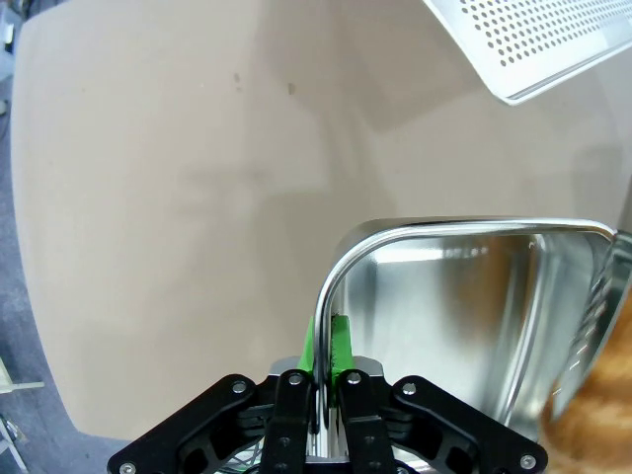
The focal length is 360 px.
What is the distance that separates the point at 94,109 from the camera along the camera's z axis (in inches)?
13.13

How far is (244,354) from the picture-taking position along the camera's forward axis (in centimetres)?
38.5

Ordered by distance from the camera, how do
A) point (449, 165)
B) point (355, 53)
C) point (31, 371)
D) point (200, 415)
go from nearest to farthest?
point (200, 415), point (355, 53), point (449, 165), point (31, 371)

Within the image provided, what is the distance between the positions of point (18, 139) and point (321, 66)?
0.389 metres

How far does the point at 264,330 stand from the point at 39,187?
1.070 feet

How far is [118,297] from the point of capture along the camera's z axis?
36.7 centimetres

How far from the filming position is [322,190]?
36.2cm

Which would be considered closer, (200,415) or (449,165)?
(200,415)

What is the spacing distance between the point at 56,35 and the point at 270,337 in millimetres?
467

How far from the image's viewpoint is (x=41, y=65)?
0.318 m

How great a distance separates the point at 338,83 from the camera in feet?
1.137

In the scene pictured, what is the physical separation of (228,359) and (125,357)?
132 millimetres

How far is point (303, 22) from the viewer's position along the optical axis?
1.096 ft

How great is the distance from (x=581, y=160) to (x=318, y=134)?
34.9cm

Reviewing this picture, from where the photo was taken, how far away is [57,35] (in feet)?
1.026

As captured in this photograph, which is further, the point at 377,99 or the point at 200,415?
the point at 377,99

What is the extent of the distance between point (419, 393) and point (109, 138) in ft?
1.277

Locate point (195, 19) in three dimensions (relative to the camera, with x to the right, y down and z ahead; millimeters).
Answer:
(-133, -246, 326)

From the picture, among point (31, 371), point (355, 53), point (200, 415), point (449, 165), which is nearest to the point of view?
point (200, 415)

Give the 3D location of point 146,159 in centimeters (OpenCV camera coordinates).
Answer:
(-18.0, -8.8, 34.7)

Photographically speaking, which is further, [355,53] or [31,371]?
[31,371]

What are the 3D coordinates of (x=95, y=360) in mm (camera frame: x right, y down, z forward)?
(-279, 151, 377)

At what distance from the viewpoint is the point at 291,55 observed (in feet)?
1.113
